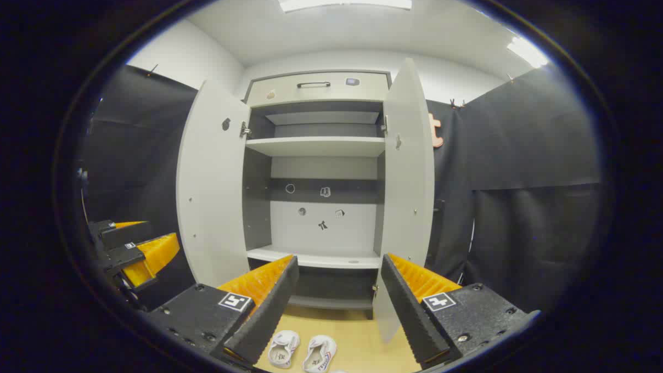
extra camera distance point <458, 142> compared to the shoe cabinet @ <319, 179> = 126 millimeters.
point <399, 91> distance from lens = 344 millimeters.
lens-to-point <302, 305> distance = 494 millimeters.
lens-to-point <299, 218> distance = 807 millimeters.
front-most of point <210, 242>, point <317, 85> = Point <210, 242>.
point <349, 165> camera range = 795 millimeters.
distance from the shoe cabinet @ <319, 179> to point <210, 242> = 552 millimeters.
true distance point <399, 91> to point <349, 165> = 483 millimeters.
